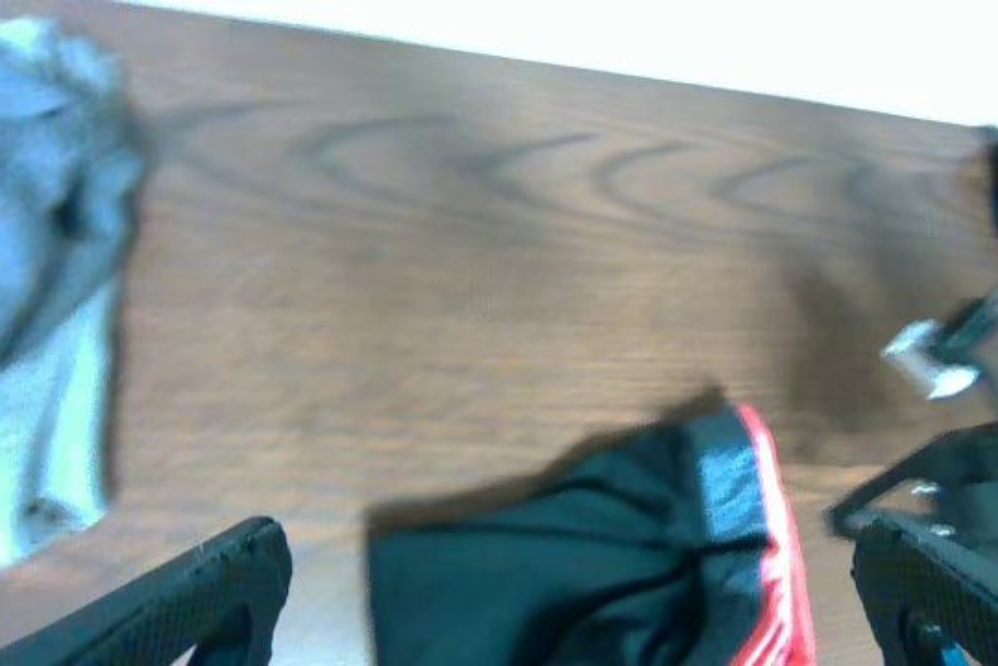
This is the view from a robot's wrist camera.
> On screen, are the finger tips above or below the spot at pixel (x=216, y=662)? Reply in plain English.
The finger tips appear above the spot at pixel (x=216, y=662) in the picture.
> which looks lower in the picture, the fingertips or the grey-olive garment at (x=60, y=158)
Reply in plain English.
The fingertips are lower in the picture.
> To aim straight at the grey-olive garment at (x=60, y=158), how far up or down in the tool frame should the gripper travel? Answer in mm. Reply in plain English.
I'd say 22 mm up.
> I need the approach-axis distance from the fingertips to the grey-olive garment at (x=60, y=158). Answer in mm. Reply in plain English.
Roughly 226 mm.
